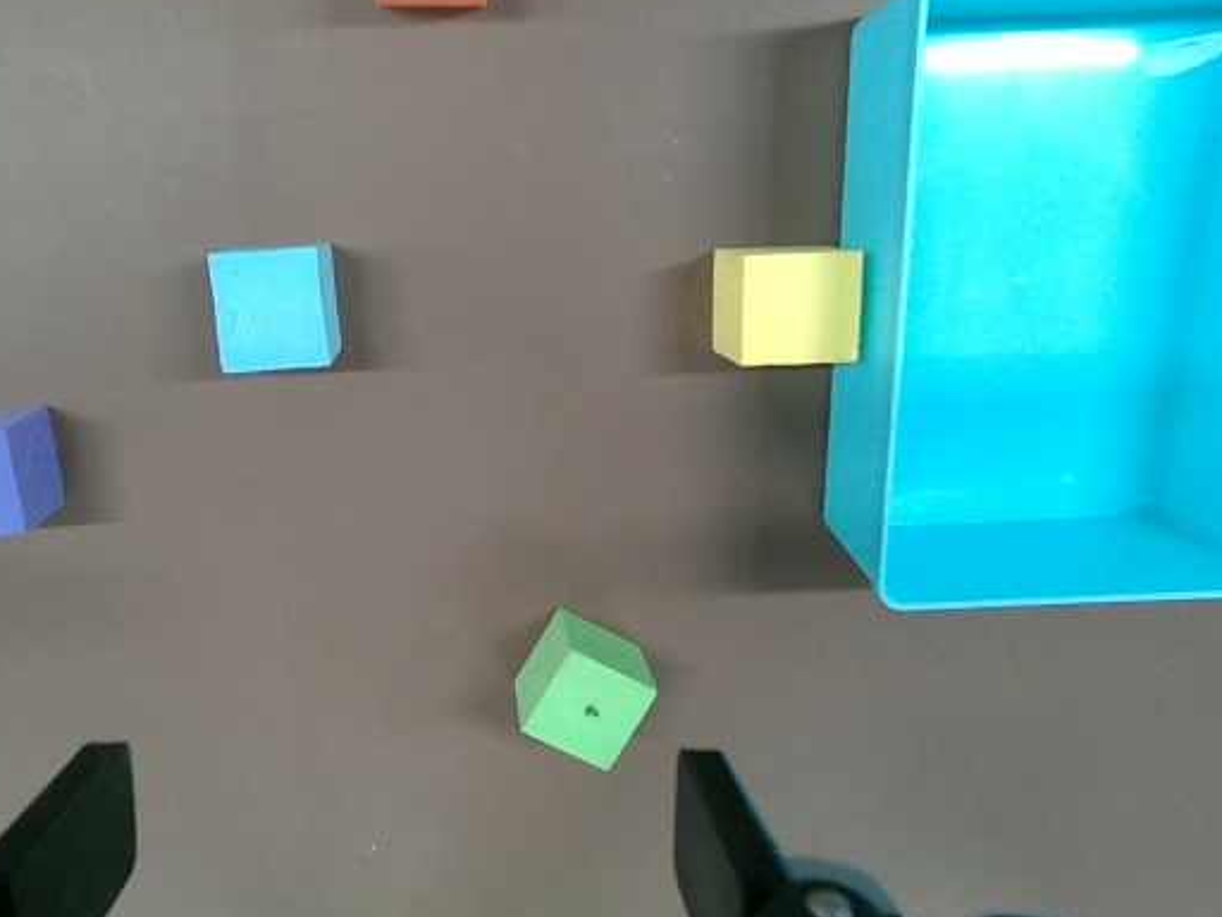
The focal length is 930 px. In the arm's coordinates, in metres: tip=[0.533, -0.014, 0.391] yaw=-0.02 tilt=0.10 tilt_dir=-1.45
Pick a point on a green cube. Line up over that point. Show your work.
Green cube: at (585, 688)
Going straight down, the gripper lands at: (439, 388)
Offset right in the image ≈ 0.083 m
Offset up in the image ≈ -0.169 m
Image right, in the arm's axes = (cos(yaw), sin(yaw)) = (cos(-0.02), sin(-0.02)) = (1.000, -0.020)
Image up, in the arm's axes = (-sin(yaw), cos(yaw)) = (0.020, 1.000)
Move = offset right × image right + offset up × image up = 0.083 × (1.000, -0.020) + (-0.169) × (0.020, 1.000) = (0.080, -0.171) m
New position = tip + move = (0.533, -0.014) + (0.080, -0.171) = (0.613, -0.185) m
Length of the move = √(0.080² + (-0.171)²) = 0.189 m
Lined up before the move (within 0.02 m)? 0.189 ≥ 0.02, so no
